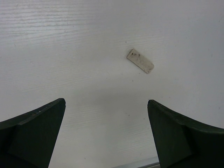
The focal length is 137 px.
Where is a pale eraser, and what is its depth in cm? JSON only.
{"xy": [140, 61], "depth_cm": 25.4}
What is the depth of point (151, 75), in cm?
27.4
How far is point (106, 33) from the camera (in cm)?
24.1
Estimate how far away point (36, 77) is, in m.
0.24
